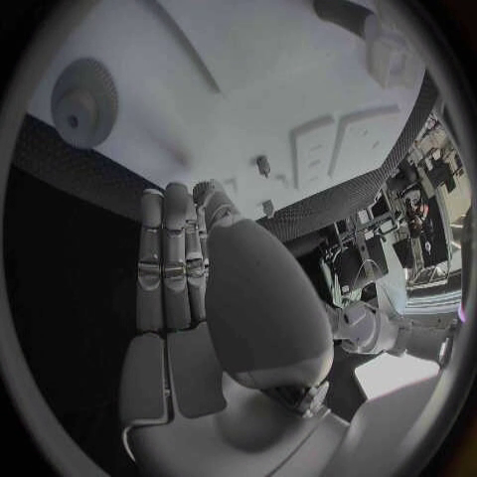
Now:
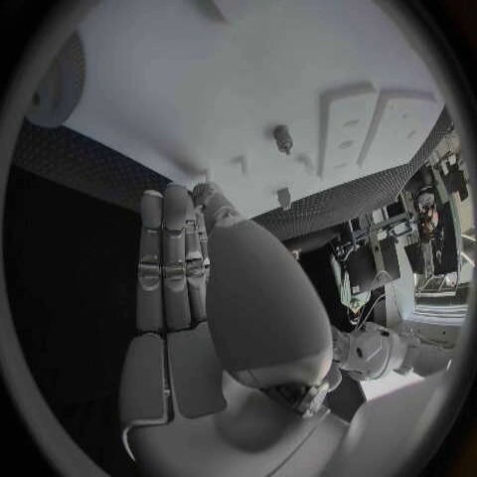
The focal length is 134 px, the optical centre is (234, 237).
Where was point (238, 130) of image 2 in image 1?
[229, 161]
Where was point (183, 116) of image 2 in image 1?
[190, 152]
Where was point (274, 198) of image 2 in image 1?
[260, 209]
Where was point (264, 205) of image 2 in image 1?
[252, 215]
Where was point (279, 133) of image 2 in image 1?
[260, 161]
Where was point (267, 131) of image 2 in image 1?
[251, 160]
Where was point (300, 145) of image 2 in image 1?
[277, 169]
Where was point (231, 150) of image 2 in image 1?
[224, 175]
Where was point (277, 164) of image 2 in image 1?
[260, 183]
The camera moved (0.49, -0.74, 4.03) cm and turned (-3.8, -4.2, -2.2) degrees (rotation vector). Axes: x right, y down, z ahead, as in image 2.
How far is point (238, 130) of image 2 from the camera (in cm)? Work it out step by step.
In image 1: (229, 161)
Lens distortion: too large to triangulate
Estimated depth: about 9.8 cm
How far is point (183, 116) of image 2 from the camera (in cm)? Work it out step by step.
In image 1: (190, 152)
Lens distortion: too large to triangulate
Estimated depth: about 7.8 cm
